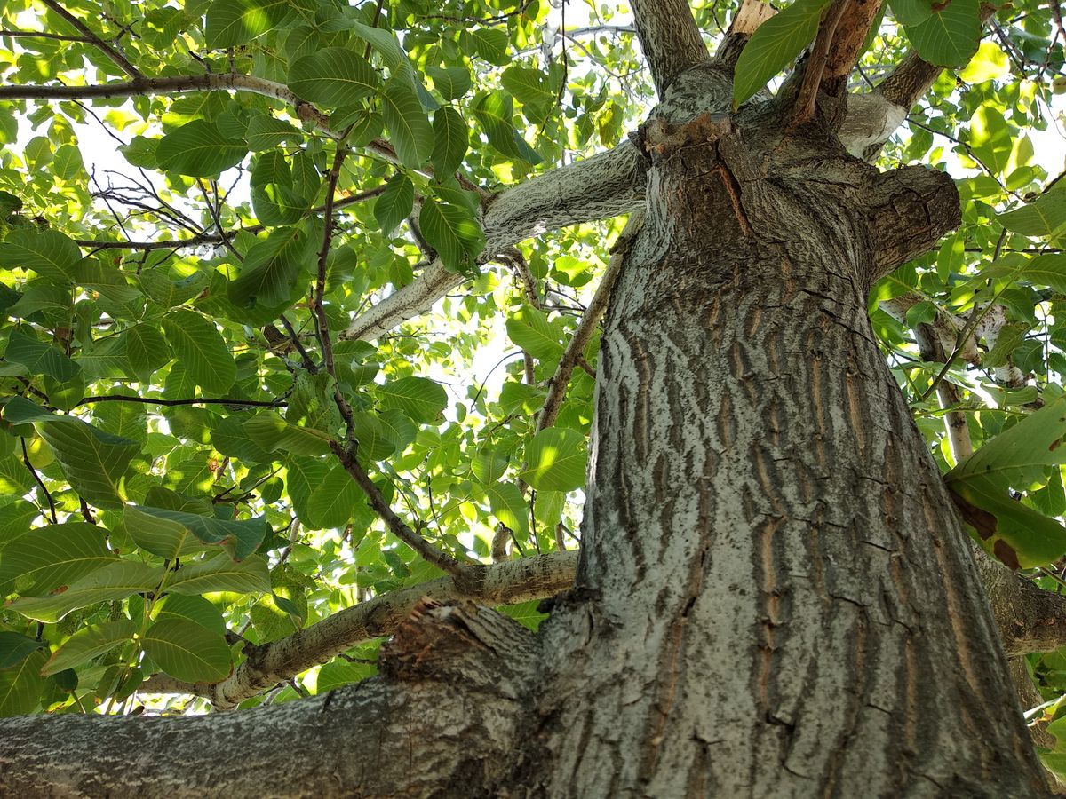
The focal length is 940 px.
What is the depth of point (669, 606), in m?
0.756
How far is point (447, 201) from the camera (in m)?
1.297
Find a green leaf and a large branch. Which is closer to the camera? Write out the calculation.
Green leaf: pixel (91, 591), depth ≈ 81.4 cm
Large branch: pixel (373, 625), depth ≈ 131.8 cm
Comparison: 81.4 < 131.8
Closer to the camera: green leaf
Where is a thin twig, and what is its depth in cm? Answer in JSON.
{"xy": [323, 286], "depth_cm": 130.6}
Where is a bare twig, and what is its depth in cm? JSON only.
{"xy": [587, 324], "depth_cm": 179.8}
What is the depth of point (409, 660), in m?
0.749
